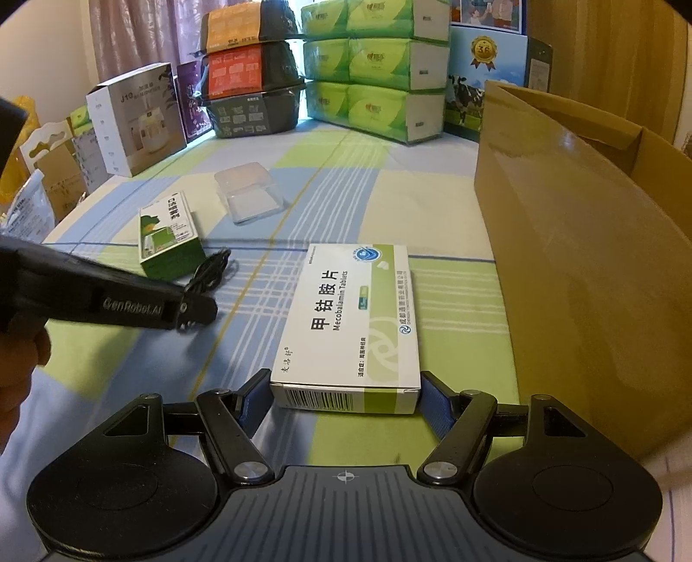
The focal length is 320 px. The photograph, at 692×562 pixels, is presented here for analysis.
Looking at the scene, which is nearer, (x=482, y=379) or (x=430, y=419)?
(x=430, y=419)

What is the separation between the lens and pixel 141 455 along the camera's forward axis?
5.2cm

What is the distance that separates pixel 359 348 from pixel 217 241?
202 millimetres

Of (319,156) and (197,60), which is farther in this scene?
(197,60)

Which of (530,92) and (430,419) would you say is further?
(530,92)

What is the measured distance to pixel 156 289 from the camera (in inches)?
4.75

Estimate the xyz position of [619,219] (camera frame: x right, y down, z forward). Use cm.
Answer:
(8.6, -2.5, 7.2)

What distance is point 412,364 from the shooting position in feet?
0.438

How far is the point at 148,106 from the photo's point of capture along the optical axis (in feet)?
1.331

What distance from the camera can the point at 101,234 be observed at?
321mm

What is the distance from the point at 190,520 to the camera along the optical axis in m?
0.040

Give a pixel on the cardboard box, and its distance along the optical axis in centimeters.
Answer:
(584, 260), 9.8 centimeters

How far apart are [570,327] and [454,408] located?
6.1cm

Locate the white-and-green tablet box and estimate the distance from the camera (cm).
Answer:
(355,320), 15.2 cm

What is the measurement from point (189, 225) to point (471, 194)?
28.7 centimetres

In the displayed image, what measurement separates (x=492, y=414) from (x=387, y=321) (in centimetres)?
7.7

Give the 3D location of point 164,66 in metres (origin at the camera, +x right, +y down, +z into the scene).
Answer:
(-0.312, -0.405, 0.390)

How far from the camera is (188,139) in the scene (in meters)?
0.532

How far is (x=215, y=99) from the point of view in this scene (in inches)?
17.88
